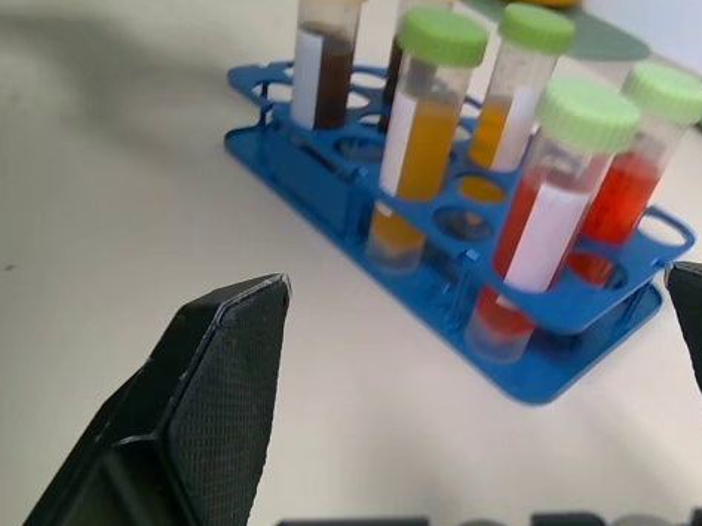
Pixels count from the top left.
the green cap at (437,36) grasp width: 3 centimetres
